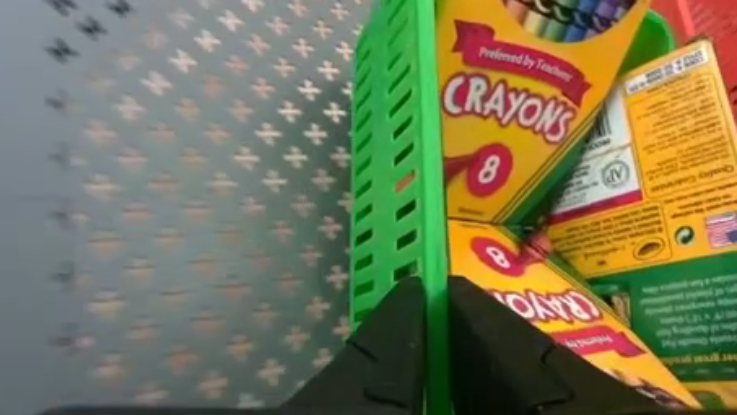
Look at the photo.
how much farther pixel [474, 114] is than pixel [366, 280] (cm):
2
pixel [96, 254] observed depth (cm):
14
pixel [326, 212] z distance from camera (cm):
16
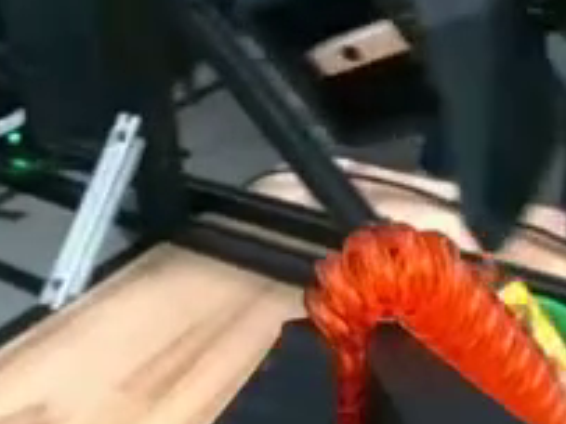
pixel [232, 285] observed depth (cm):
66
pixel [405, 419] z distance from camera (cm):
8
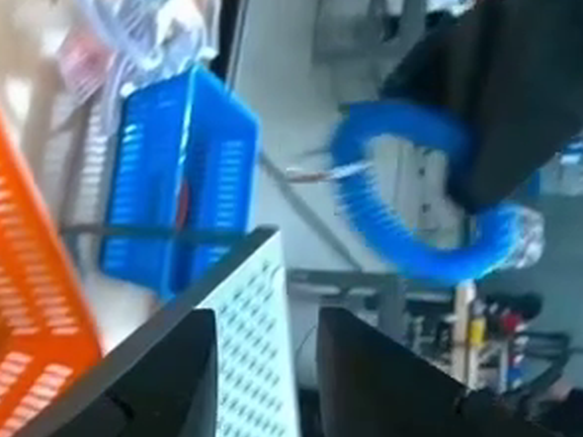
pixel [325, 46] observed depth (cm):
326
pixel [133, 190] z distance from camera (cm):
41
